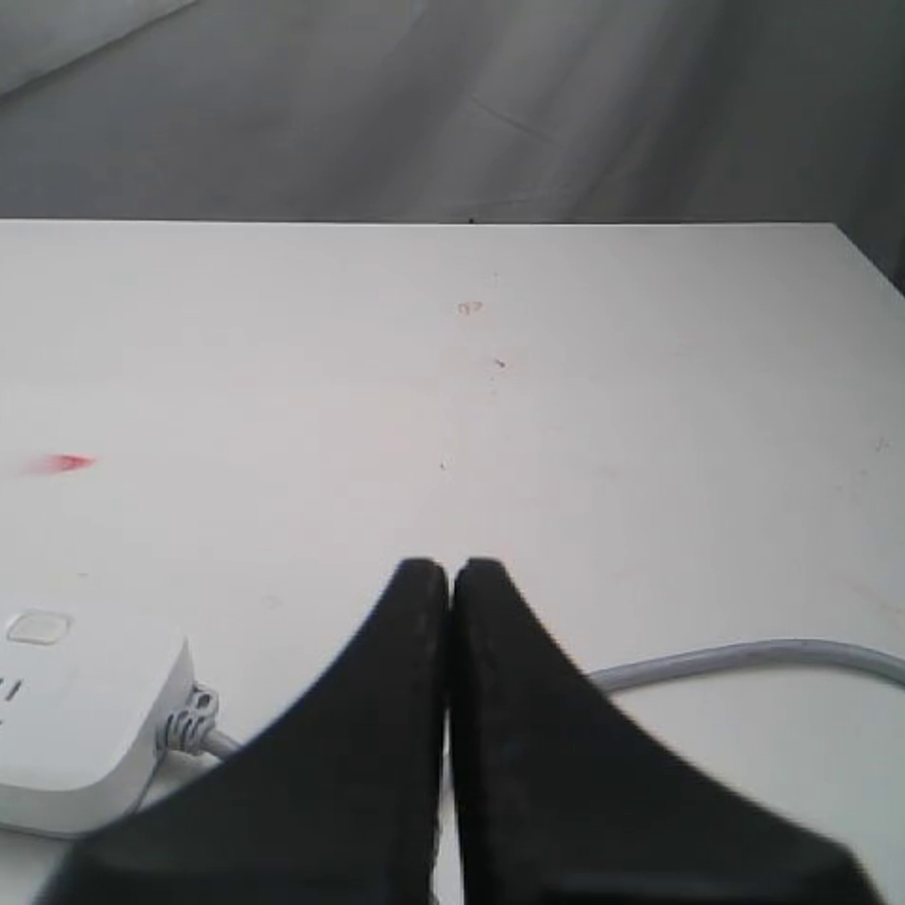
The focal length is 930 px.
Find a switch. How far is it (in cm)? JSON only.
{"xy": [34, 626], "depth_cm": 31.2}
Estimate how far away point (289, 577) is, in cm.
37.8
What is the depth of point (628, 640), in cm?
35.5
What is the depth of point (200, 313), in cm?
56.1
